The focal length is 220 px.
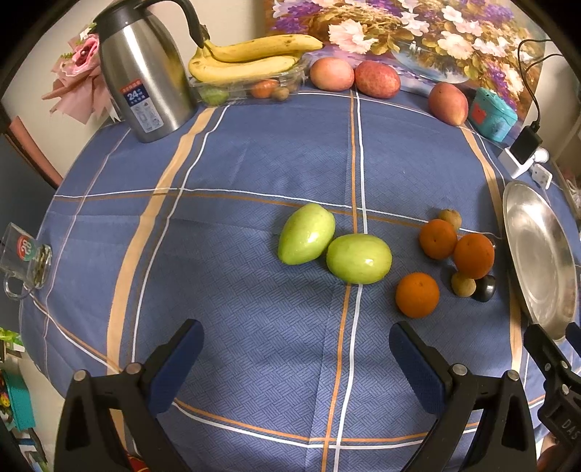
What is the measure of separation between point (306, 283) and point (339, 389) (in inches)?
3.61

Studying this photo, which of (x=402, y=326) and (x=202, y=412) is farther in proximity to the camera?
(x=202, y=412)

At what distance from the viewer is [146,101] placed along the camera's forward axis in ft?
0.699

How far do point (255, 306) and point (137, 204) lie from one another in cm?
20.6

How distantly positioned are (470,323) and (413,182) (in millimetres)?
163

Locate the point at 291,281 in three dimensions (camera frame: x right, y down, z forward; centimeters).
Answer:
(-0.2, 2.2, 18.4)

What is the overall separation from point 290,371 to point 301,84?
0.389 m

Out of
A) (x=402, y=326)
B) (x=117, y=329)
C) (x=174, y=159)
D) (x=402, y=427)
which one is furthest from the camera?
(x=174, y=159)

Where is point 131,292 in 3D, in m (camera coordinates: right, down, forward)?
(-0.170, 0.039, 0.186)

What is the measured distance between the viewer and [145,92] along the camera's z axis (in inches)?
7.86

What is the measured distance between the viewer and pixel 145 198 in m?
0.230

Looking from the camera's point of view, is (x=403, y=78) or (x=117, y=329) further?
(x=403, y=78)

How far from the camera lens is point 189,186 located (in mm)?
230

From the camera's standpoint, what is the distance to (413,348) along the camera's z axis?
78mm

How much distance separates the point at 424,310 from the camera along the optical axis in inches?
5.82

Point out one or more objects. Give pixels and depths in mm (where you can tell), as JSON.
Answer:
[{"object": "blue checked tablecloth", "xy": [235, 163], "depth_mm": 237}, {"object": "steel kettle", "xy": [145, 73]}, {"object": "clear tray", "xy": [291, 74]}]

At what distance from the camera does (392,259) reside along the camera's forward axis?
0.169 meters

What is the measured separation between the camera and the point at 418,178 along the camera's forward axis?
219 millimetres
